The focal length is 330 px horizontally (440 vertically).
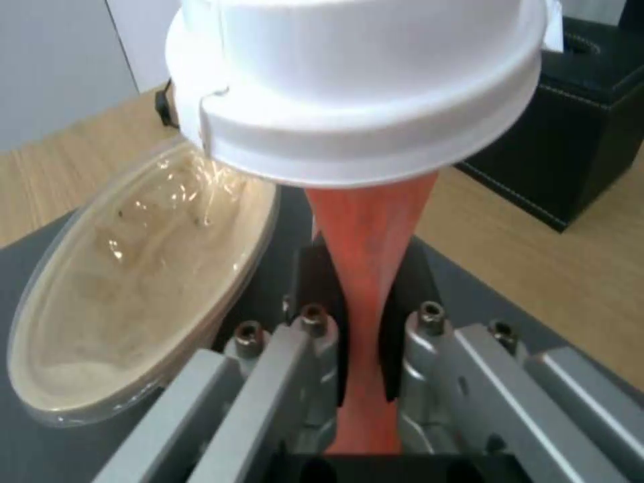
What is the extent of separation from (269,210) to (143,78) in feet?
3.09

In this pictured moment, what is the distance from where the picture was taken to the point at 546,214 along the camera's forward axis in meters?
0.29

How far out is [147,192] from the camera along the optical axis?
283mm

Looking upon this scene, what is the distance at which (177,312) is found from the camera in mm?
262

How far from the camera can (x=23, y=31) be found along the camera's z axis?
2.561ft

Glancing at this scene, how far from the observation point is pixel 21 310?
198 mm

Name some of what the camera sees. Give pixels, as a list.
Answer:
- lid (355, 87)

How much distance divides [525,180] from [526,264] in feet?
0.22

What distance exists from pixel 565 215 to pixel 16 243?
565mm

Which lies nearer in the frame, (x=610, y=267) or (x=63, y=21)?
(x=610, y=267)

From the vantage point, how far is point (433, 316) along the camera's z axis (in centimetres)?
8.9

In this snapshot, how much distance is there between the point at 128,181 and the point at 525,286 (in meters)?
0.33

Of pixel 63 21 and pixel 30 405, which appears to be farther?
pixel 63 21

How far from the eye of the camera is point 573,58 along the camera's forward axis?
0.27 meters

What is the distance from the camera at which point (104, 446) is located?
8.42 inches

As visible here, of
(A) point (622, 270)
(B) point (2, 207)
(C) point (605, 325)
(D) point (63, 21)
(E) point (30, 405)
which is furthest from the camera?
(D) point (63, 21)

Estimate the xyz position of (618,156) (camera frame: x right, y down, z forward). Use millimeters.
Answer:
(262, -57, 287)

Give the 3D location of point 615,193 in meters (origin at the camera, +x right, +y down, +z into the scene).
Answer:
(0.280, -0.035, 0.308)
